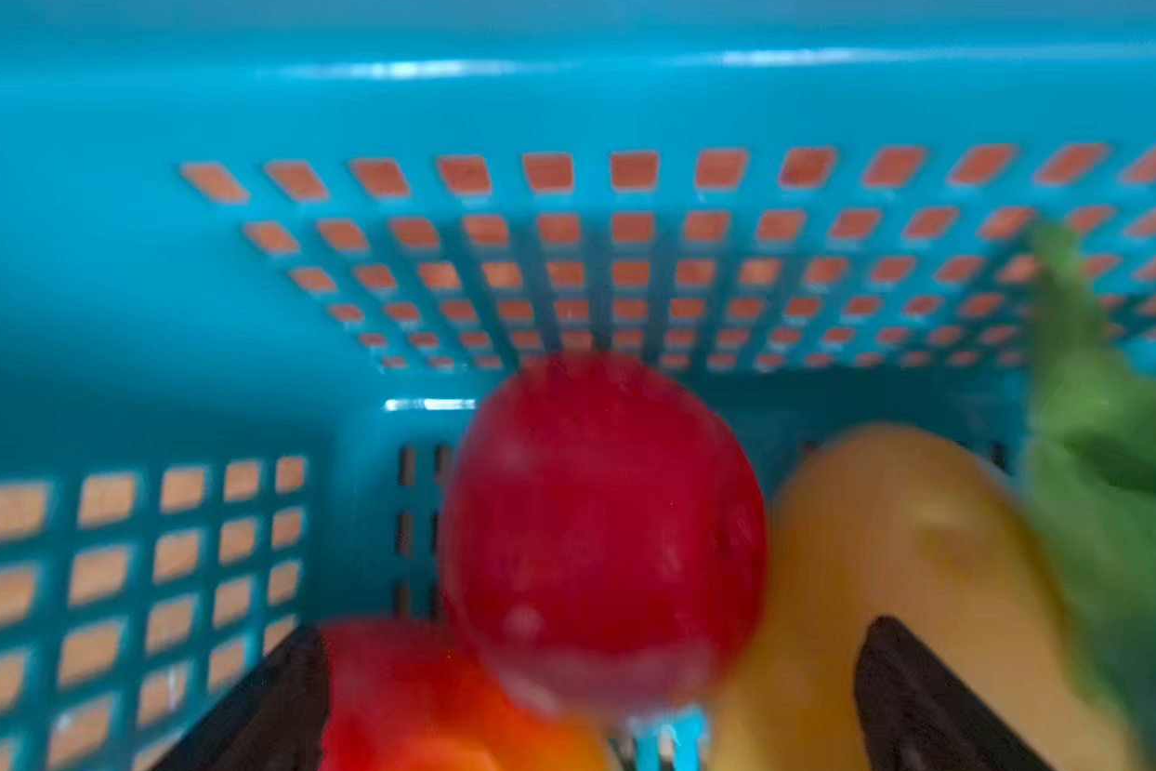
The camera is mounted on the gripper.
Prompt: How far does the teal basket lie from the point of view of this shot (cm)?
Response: 8.5

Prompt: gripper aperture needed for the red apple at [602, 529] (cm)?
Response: 5.7

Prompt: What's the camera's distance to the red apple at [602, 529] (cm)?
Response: 9.6

